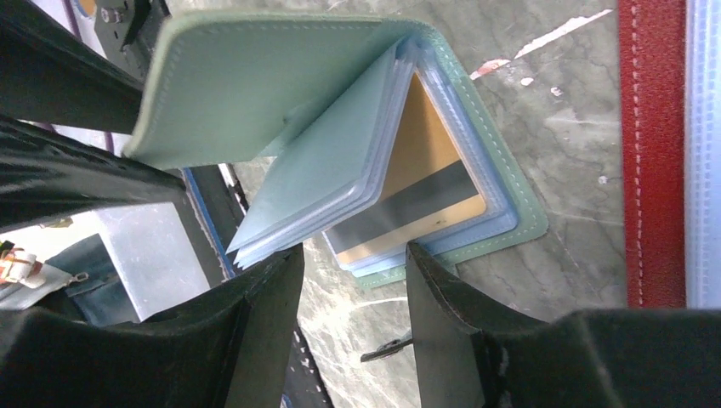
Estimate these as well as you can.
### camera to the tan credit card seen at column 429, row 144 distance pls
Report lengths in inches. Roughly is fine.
5 in

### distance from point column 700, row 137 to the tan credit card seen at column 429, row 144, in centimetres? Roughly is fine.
8 cm

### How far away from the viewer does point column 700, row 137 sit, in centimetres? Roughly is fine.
8 cm

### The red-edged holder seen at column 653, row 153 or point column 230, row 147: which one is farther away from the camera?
point column 230, row 147

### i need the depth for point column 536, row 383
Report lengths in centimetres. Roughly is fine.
4 cm

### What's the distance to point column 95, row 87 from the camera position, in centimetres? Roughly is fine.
12 cm

